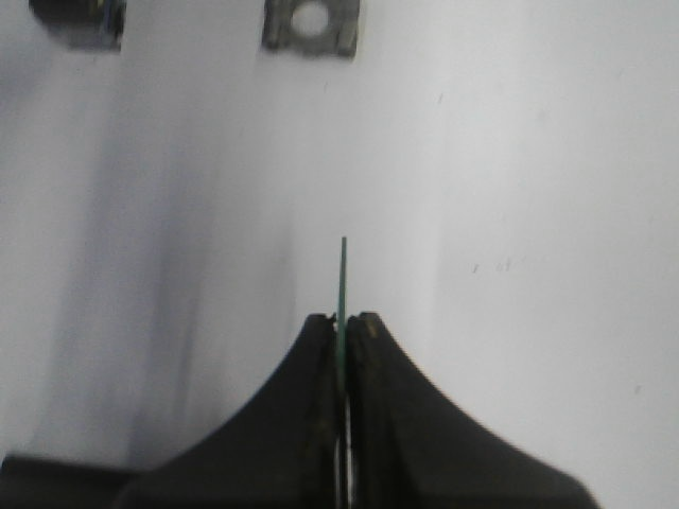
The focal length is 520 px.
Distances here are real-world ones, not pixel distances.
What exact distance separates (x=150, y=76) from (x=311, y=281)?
0.141 m

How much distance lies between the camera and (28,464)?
25.3cm

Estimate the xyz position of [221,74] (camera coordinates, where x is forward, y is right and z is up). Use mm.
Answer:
(284, -64, 86)

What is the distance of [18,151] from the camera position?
0.914 feet

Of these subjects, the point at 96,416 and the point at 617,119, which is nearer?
the point at 96,416

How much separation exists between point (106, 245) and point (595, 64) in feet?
0.906

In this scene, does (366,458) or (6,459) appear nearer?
(366,458)

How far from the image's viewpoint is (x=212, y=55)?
0.938 feet

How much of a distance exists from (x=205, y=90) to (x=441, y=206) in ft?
0.463

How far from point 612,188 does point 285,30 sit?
19.2cm

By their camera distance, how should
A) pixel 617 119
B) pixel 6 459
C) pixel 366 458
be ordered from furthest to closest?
pixel 617 119 > pixel 6 459 > pixel 366 458

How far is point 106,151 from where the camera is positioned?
0.913 ft

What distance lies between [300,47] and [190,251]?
0.124 metres

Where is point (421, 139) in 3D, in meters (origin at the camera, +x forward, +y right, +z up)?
(0.280, 0.044, 0.050)

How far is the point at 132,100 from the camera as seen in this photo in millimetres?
282

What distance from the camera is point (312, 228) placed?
273 millimetres

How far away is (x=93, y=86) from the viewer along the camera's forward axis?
28.3 cm

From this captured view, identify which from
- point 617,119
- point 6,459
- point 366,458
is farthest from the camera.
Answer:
point 617,119

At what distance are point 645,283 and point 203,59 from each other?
0.850 ft

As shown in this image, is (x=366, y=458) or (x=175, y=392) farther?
(x=175, y=392)

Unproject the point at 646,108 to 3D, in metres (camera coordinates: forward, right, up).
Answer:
(0.280, 0.163, 0.066)

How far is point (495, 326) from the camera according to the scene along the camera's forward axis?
0.264 m

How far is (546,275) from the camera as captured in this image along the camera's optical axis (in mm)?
268
